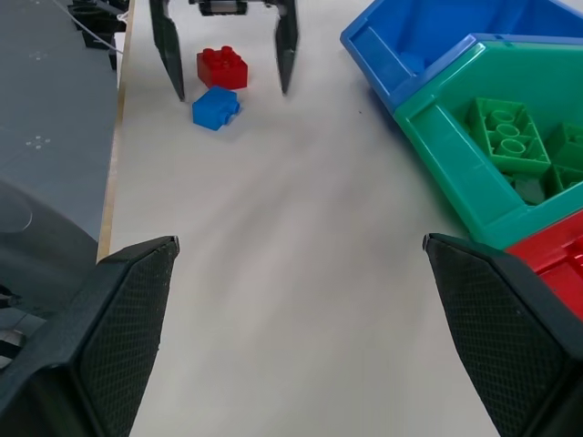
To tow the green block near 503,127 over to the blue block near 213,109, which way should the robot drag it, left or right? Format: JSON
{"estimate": "left"}

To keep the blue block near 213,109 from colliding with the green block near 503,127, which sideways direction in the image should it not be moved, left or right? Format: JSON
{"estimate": "right"}

